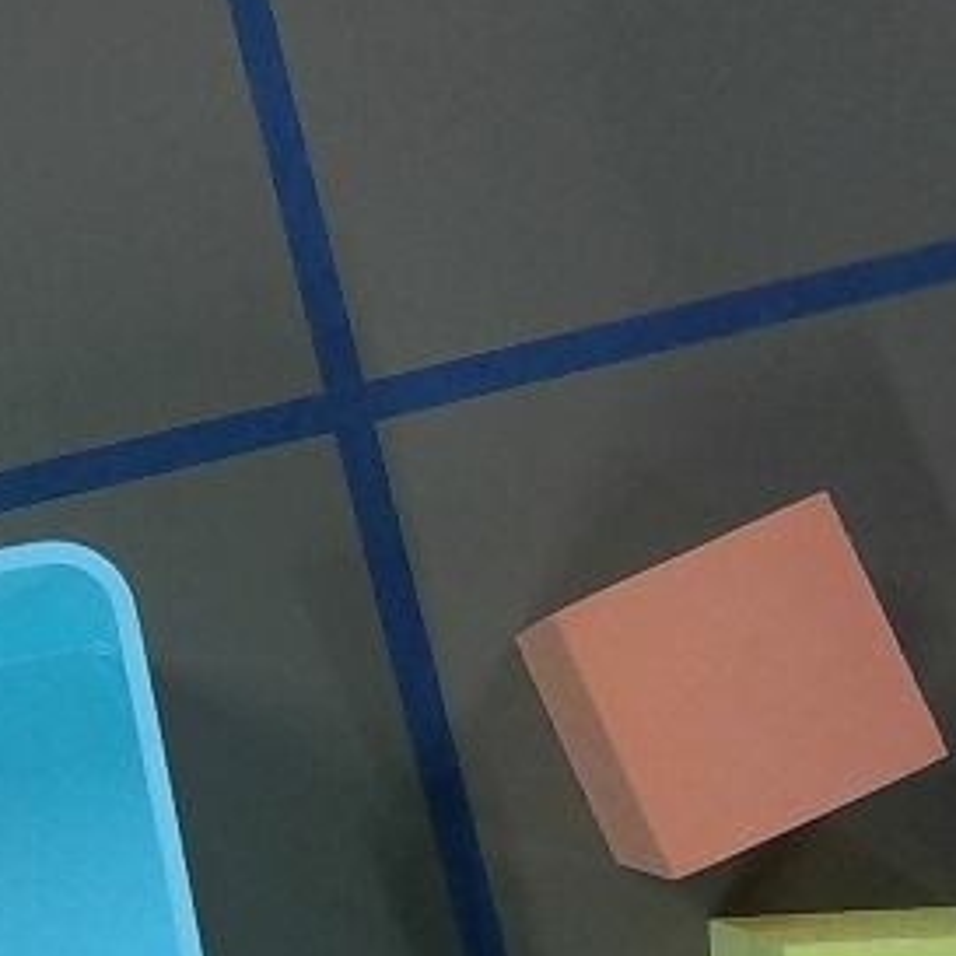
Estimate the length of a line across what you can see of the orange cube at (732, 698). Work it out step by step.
True span ≈ 5.9 cm
Edges: (670, 563), (790, 824)
Span in the image = sqrt((790 - 670)^2 + (824 - 563)^2) = 287 px
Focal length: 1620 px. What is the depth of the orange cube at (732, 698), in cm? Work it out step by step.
Depth = focal length * true span / span in the image = 1620 * 5.9 / 287 = 33.3 cm
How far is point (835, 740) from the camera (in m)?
0.34
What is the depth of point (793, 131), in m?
0.40
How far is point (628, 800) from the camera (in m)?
0.35
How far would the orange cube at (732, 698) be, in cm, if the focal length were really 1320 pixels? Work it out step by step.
Depth = focal length * true span / span in the image = 1320 * 5.9 / 287 = 27.1 cm
